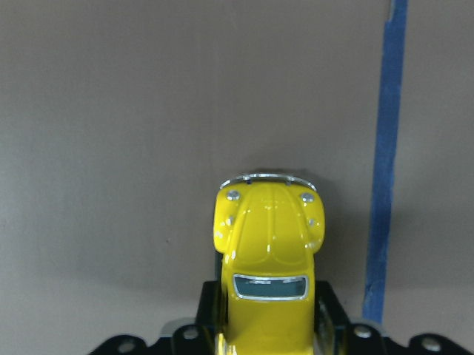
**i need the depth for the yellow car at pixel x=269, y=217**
141 millimeters or so.

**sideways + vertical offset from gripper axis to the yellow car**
Needs 0 millimeters right and 43 millimeters up to point at the yellow car.

